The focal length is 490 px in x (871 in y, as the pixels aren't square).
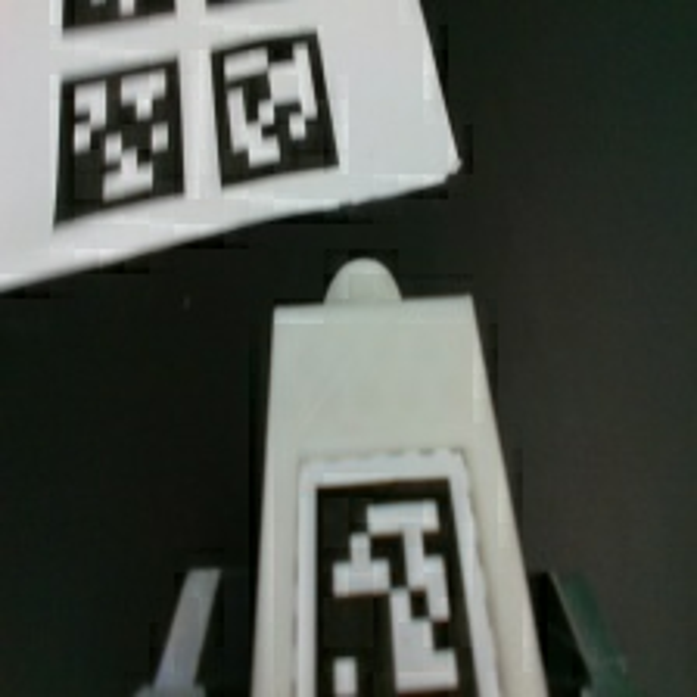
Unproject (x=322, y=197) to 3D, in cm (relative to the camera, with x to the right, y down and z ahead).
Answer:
(-1.2, -3.3, 19.5)

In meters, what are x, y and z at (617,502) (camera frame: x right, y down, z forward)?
(0.089, 0.030, 0.167)

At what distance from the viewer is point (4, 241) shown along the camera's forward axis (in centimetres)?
18.0

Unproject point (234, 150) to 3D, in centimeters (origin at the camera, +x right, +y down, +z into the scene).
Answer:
(-4.8, -4.4, 19.9)

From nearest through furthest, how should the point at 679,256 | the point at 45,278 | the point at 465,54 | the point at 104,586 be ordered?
the point at 104,586, the point at 45,278, the point at 679,256, the point at 465,54

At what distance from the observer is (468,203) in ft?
0.654

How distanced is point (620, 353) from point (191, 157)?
6.71 inches

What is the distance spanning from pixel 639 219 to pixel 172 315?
0.609ft

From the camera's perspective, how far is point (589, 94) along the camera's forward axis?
8.74 inches

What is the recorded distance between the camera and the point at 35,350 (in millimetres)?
169

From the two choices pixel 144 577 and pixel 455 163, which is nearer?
pixel 144 577

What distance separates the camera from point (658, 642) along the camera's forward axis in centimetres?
15.5

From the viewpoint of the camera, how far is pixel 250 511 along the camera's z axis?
0.158 metres

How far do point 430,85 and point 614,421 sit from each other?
0.353ft

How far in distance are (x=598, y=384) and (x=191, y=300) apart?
0.489 ft

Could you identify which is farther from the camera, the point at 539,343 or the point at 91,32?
the point at 91,32

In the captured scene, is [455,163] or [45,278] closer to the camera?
[45,278]

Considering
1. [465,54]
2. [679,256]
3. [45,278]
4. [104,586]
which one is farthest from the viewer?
[465,54]

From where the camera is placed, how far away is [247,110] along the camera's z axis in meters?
0.206

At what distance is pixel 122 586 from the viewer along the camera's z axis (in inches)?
5.87

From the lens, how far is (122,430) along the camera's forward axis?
6.40 inches

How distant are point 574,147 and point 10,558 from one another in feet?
0.737

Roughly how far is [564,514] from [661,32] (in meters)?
0.159
